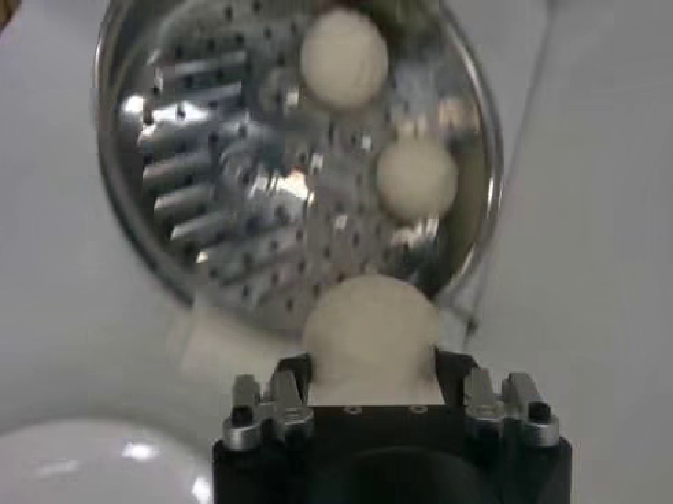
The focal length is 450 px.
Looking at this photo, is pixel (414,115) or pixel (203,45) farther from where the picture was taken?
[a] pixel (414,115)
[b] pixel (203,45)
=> a
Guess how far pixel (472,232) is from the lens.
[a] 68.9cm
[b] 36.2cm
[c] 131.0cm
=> b
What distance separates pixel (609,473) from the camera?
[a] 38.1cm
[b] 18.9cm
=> a
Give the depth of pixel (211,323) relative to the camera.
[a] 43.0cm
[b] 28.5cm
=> b
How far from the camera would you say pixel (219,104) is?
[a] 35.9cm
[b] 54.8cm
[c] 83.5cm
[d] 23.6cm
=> a
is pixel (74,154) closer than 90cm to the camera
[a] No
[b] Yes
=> b
